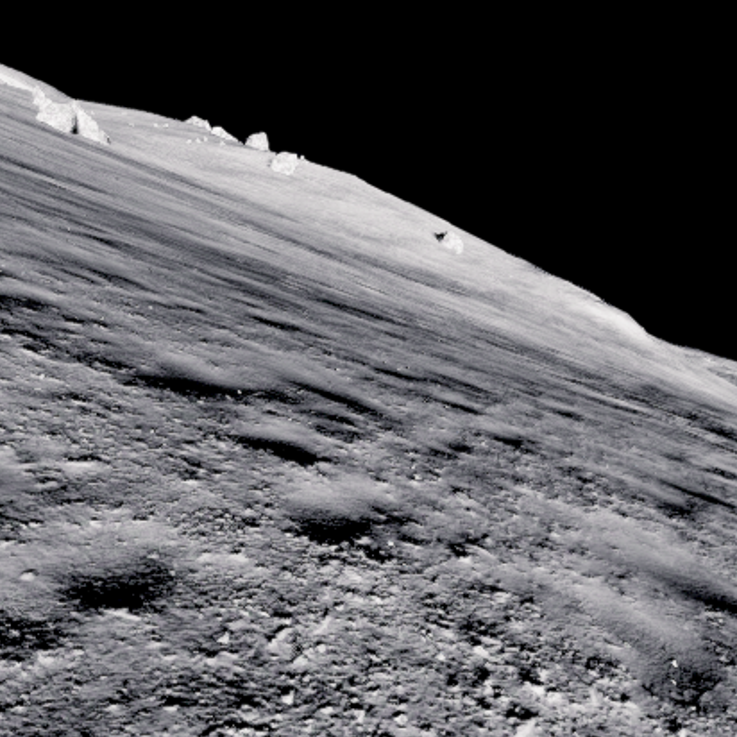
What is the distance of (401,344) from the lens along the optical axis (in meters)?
11.7

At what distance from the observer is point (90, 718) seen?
6.13 ft

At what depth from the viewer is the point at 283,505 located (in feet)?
11.7

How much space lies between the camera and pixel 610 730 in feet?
8.52

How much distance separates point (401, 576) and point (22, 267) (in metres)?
5.87

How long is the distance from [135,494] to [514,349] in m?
18.7

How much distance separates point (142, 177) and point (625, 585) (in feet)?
123

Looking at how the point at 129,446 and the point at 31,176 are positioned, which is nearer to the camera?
the point at 129,446

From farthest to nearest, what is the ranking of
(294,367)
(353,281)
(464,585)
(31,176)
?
(353,281), (31,176), (294,367), (464,585)

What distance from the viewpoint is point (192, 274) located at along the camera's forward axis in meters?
10.6

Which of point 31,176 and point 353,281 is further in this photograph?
point 353,281

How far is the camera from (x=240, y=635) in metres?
2.41

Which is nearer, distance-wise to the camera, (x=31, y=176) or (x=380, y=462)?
(x=380, y=462)

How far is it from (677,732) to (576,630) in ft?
2.27

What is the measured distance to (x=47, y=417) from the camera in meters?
3.62

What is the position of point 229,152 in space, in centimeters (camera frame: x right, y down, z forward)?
(-1789, -2846, 7600)

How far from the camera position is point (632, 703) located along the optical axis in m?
2.84

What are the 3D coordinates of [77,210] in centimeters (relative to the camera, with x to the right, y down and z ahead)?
(-648, -360, 1338)

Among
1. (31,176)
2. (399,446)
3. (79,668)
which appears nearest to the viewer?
(79,668)

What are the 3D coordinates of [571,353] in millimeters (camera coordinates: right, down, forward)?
(11475, -883, 31220)

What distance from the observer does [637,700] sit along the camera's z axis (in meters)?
2.88

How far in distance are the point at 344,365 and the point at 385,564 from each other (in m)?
4.73

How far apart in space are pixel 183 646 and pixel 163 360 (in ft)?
11.6
